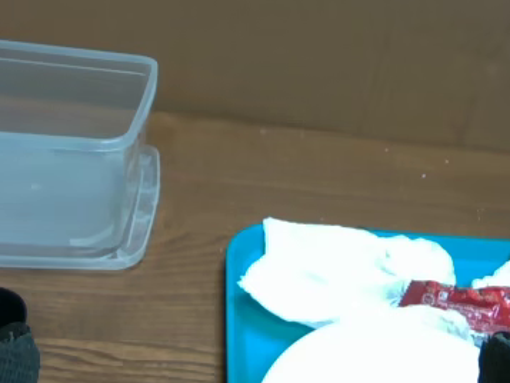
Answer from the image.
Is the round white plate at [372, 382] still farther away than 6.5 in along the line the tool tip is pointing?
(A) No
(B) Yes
(A)
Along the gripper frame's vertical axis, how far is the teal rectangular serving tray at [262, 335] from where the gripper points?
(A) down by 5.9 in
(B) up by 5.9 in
(A)
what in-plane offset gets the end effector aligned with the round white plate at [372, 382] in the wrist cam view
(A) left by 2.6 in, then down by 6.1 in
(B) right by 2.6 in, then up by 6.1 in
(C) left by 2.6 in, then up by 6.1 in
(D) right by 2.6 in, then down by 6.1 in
(D)
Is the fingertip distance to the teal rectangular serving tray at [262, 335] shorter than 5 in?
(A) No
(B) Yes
(A)
